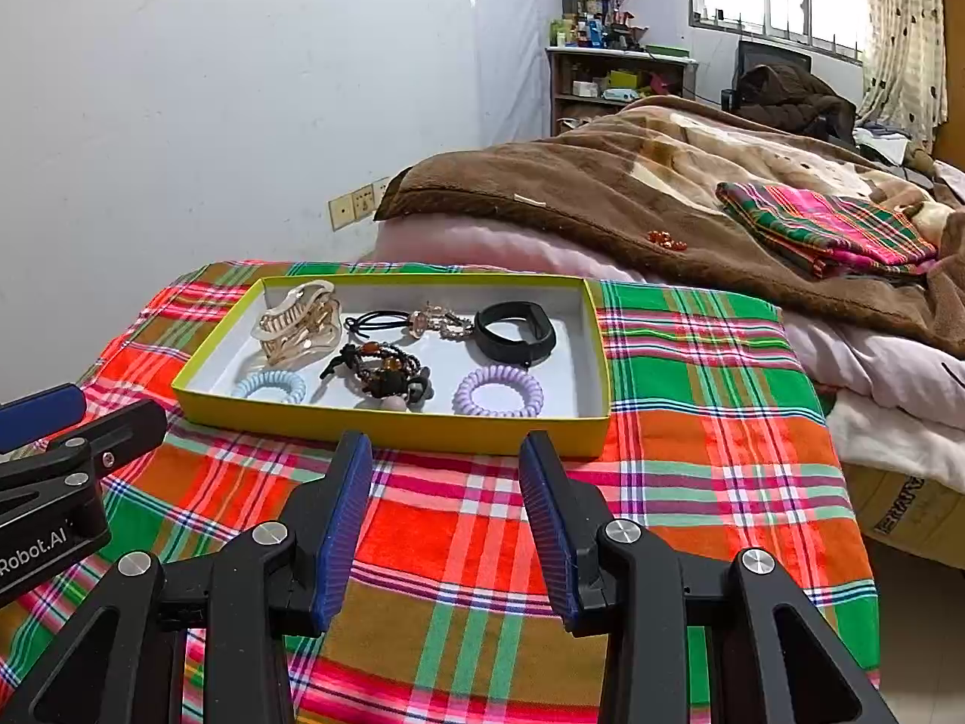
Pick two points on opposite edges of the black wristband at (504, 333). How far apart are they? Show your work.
Physical size ≈ 5.6 cm
Edges: (475, 332), (555, 336)
Apparent size = √((555 − 475)² + (336 − 332)²) = 80 px
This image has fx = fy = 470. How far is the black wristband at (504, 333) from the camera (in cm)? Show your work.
Depth = focal length × physical size / apparent size = 470 × 5.6 / 80 = 32.9 cm
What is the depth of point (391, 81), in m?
1.285
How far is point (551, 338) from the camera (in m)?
0.311
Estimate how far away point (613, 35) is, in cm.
187.5
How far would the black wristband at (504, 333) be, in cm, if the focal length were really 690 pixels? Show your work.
Depth = focal length × physical size / apparent size = 690 × 5.6 / 80 = 48.3 cm
